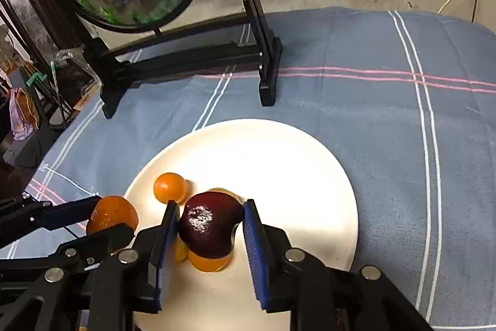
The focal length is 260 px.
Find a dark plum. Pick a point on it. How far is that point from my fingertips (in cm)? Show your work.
Where the fingertips would meet: at (215, 213), depth ≈ 12.9 cm
Dark plum: at (209, 225), depth ≈ 10.0 cm
Ahead = object depth − fingertip depth = 10.0 − 12.9 = -2.9 cm
Right of the fingertips ≈ -0.2 cm
Down from the fingertips ≈ -0.3 cm
Total distance = √(ahead² + right² + down²) = √((-2.9)² + (-0.2)² + (-0.3)²) = 2.9 cm
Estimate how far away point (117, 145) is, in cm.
42.5
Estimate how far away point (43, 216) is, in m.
0.15
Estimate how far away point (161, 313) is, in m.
0.21
